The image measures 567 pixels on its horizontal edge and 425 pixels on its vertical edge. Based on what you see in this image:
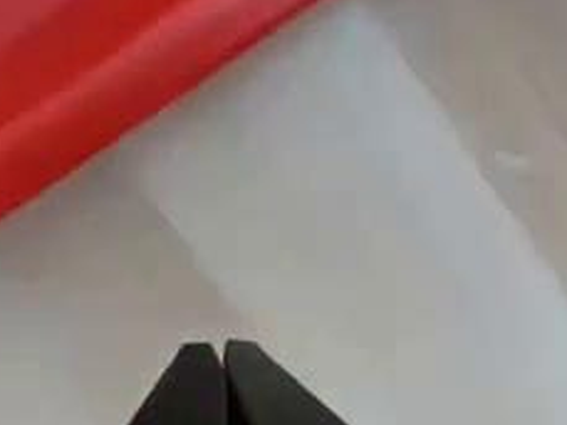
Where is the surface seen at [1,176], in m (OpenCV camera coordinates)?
(-0.040, -0.005, 0.109)

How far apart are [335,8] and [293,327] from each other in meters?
0.052

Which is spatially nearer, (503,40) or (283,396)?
(283,396)

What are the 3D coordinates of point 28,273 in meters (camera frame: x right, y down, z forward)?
(-0.043, 0.010, 0.130)

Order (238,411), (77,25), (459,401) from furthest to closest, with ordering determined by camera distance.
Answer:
(459,401), (77,25), (238,411)

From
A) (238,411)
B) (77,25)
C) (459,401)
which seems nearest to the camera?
(238,411)

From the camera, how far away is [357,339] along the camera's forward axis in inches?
5.48

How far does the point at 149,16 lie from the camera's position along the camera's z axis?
0.359 feet

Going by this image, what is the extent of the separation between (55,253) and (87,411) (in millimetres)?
29

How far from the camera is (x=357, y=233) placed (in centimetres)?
13.7

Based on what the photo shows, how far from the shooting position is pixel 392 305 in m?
0.139

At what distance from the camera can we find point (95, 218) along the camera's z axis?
0.428 ft

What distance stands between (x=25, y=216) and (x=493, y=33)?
3.18 inches

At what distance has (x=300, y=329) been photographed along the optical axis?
138 mm

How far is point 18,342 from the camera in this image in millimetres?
132

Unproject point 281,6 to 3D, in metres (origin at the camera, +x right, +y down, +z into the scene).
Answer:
(-0.001, -0.027, 0.109)

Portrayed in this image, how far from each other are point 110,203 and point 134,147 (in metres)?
0.010

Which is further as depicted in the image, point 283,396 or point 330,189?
point 330,189

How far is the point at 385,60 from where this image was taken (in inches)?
5.27

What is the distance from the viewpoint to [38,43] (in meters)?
0.123

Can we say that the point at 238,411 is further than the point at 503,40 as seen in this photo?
No

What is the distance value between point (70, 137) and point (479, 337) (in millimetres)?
77

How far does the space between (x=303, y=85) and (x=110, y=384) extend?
60 mm
